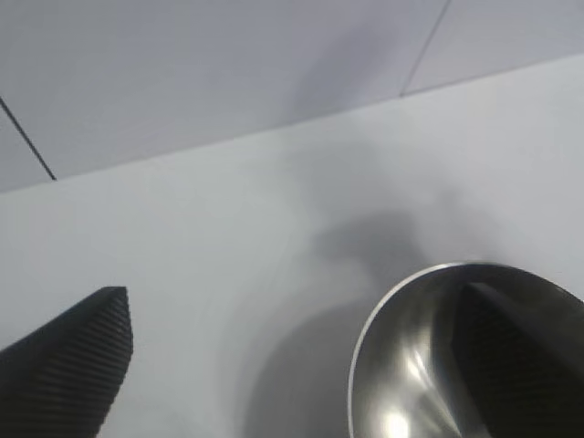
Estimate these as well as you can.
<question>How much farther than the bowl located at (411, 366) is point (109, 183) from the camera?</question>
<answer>77 millimeters farther.</answer>
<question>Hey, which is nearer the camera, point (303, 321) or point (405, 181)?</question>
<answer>Point (303, 321) is closest.</answer>
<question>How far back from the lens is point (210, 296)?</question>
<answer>I'd estimate 417 millimeters.</answer>
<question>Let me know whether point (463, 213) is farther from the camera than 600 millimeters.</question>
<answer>Nope.</answer>
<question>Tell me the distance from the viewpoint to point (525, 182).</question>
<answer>528 millimeters.</answer>
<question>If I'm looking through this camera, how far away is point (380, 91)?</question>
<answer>It's about 540 millimeters away.</answer>
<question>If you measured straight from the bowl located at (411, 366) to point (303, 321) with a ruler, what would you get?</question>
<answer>About 96 millimeters apart.</answer>
